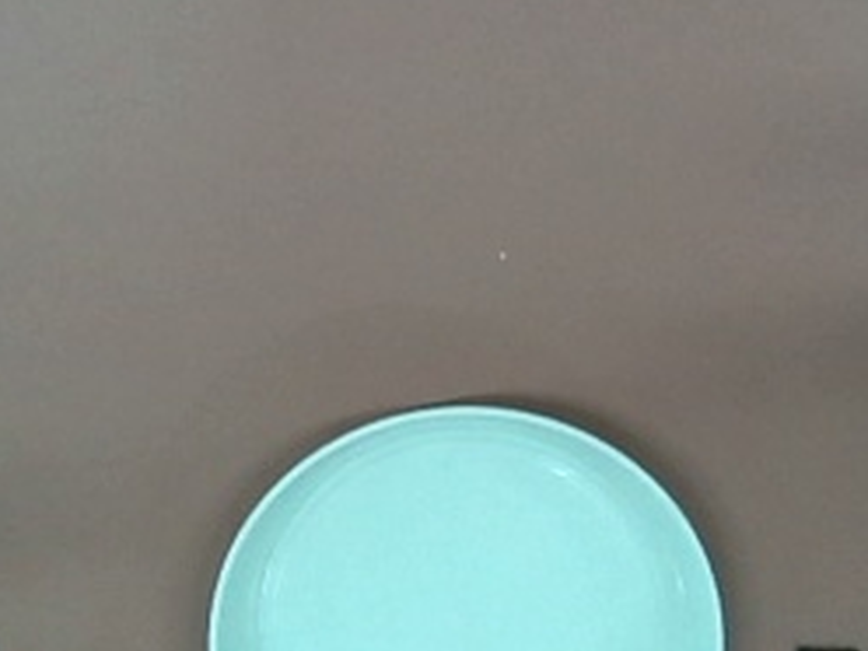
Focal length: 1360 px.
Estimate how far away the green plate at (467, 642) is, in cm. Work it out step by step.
Physical size: about 20.1 cm
Edges: (208, 644), (726, 644)
Apparent size = 726 - 208 = 518 px
Distance from the camera = focal length * physical size / apparent size = 1360 * 20.1 / 518 = 52.8 cm
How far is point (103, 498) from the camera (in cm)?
53.7
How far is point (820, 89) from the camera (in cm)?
50.9
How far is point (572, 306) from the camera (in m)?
0.523
